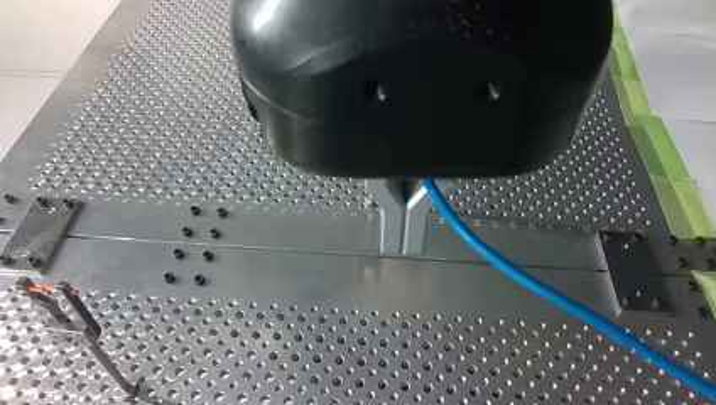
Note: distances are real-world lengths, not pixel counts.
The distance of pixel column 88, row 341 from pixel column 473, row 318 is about 32.8 cm.
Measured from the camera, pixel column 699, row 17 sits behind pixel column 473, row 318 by 39.5 cm.
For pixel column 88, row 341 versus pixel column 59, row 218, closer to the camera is pixel column 88, row 341.
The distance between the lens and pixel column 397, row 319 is 49.3 cm.
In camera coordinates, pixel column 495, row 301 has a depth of 51.0 cm.
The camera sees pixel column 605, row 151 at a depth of 65.6 cm.
